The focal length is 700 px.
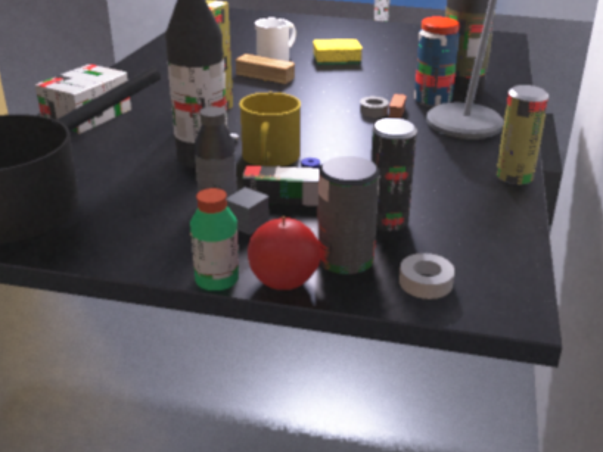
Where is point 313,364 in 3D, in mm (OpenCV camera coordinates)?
(35, 377, 1945)

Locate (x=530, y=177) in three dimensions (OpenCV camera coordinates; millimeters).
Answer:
(324, -69, 975)

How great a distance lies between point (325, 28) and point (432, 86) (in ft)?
1.73

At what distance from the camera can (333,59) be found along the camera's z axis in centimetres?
142.2

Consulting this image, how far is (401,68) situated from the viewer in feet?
4.64

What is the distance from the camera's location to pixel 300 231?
74.6 centimetres

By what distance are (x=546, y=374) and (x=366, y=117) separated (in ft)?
2.95

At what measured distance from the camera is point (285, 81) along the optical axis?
1324mm

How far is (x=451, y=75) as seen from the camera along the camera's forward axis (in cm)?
120.9

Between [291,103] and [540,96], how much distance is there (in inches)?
14.25

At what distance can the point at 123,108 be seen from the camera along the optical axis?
3.916ft

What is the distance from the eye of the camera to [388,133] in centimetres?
80.7

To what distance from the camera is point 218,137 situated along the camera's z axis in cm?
86.1

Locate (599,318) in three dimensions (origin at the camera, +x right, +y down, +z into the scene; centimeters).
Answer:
(52.1, 16.2, 120.2)

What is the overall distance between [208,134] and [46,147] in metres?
0.25

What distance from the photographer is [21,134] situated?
0.96 m
